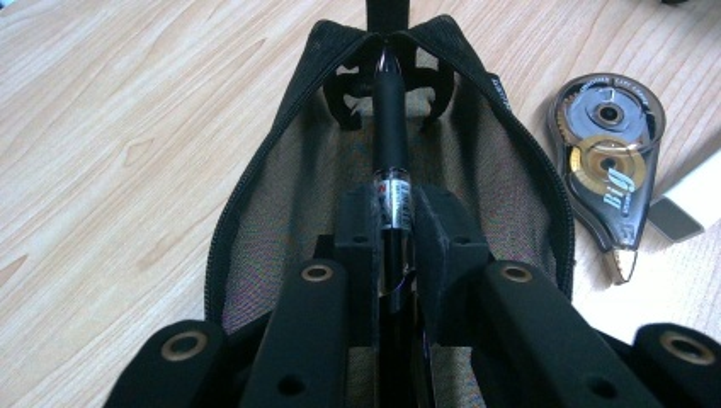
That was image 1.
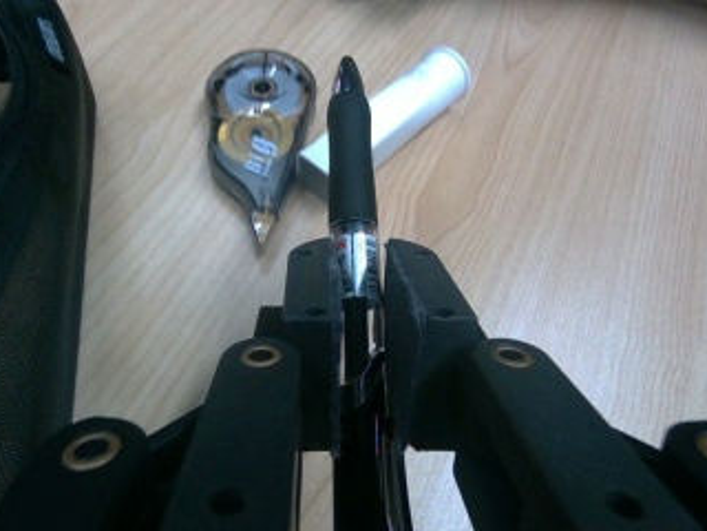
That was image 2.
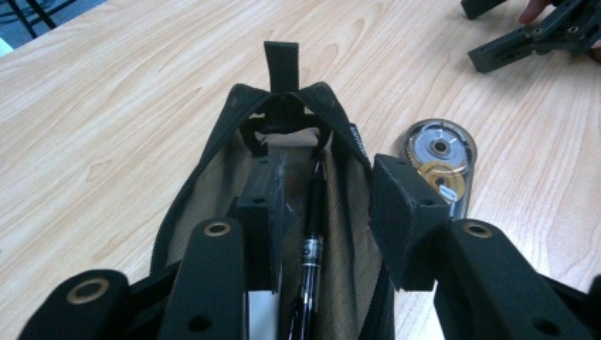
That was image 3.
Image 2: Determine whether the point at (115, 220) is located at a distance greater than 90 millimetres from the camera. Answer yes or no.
yes
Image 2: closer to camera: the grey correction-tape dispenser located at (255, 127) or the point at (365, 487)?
the point at (365, 487)
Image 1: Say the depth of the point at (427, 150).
186 millimetres
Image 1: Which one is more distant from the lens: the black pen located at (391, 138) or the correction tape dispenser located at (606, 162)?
the correction tape dispenser
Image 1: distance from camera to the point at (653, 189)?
170 millimetres
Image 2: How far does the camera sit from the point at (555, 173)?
222 millimetres
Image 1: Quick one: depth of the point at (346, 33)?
133 millimetres
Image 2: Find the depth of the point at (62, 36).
144 millimetres
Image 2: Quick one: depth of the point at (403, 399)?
84 millimetres
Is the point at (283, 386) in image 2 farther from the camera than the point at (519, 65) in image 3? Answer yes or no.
no
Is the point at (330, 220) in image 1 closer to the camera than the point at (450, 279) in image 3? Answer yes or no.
no
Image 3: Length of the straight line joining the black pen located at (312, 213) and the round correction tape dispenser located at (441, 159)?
94 millimetres
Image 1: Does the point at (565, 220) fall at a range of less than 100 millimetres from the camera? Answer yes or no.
yes
